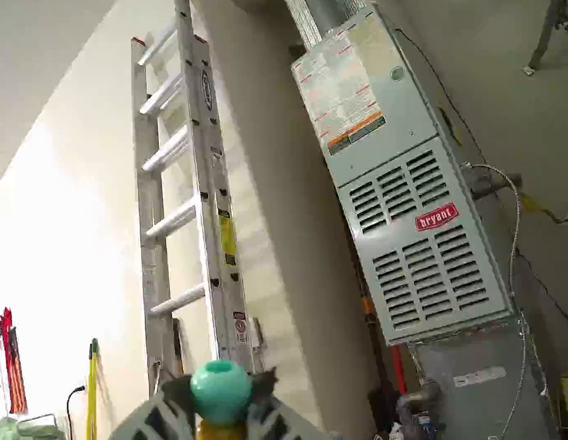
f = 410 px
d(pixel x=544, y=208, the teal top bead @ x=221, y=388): 1.86 meters
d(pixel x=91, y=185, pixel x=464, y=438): 2.12 meters
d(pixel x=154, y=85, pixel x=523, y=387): 1.88 meters
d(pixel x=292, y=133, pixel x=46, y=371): 2.24 meters
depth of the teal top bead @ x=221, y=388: 0.09 meters
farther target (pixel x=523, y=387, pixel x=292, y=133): pixel x=292, y=133
